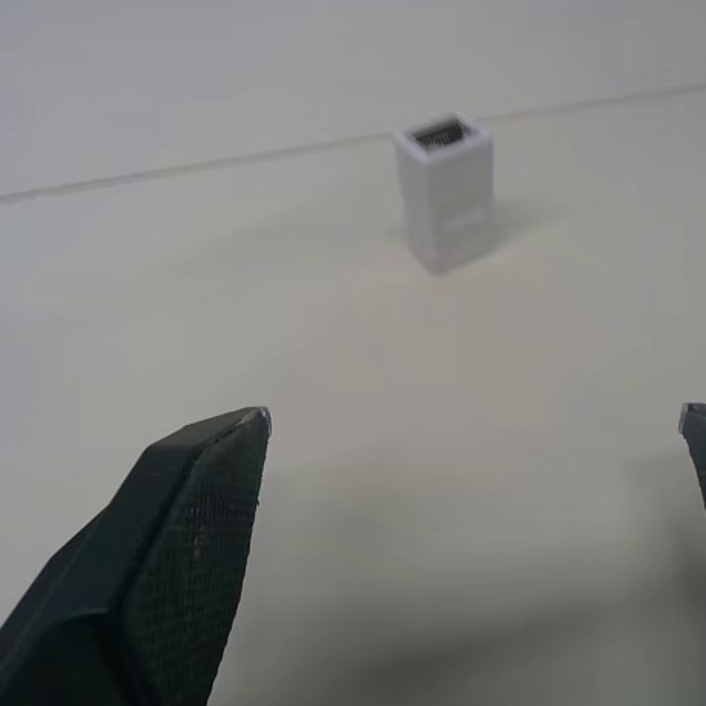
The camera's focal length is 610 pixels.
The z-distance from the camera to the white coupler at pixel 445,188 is 15 cm.
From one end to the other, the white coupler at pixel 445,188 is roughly 4 cm.
